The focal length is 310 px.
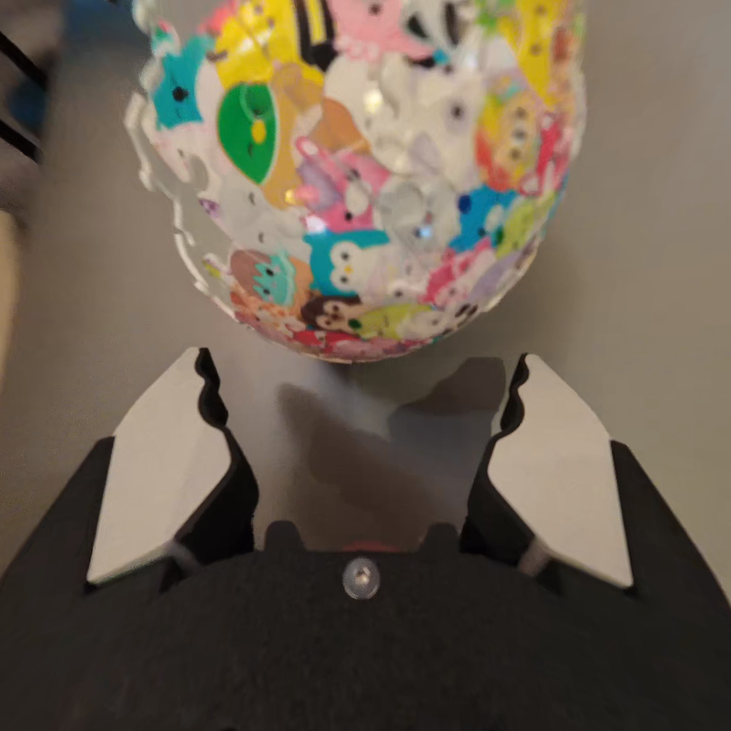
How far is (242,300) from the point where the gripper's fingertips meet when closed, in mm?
72

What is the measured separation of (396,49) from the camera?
0.048 meters

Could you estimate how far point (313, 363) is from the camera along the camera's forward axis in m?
0.167

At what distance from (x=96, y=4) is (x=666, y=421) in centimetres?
50.0

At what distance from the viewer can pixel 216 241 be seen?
6.8cm

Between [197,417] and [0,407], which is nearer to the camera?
[197,417]

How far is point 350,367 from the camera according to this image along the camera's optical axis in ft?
0.537

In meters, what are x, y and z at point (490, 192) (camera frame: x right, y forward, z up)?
(0.024, 0.059, 0.034)

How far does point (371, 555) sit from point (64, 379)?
234mm

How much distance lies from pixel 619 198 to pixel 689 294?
5.8 centimetres

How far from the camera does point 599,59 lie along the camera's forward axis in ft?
0.570

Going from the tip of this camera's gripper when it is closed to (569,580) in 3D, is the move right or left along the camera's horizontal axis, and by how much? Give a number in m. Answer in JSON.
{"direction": "right", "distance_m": 0.035}

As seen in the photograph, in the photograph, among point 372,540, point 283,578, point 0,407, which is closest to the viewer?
point 283,578

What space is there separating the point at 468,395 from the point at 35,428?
255 millimetres

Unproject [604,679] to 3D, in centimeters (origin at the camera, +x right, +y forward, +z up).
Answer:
(3.1, 4.0, -4.1)

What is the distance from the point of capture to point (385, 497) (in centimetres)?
14.9

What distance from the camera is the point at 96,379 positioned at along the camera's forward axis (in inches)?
7.34

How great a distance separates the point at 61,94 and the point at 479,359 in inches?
14.75

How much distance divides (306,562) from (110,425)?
0.189 meters

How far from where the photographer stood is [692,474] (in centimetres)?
13.1

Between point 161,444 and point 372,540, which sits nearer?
point 161,444

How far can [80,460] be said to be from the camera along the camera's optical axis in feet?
0.582

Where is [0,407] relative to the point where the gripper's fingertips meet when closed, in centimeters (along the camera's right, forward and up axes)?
(-22.9, 5.0, -3.7)

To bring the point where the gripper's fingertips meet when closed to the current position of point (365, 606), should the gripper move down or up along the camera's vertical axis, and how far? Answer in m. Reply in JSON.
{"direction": "down", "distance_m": 0.046}

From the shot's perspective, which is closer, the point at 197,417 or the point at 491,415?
the point at 197,417

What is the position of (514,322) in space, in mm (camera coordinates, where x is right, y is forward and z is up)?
(75, 155, 22)

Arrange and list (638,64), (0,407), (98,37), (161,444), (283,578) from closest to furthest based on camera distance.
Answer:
1. (283,578)
2. (161,444)
3. (638,64)
4. (0,407)
5. (98,37)
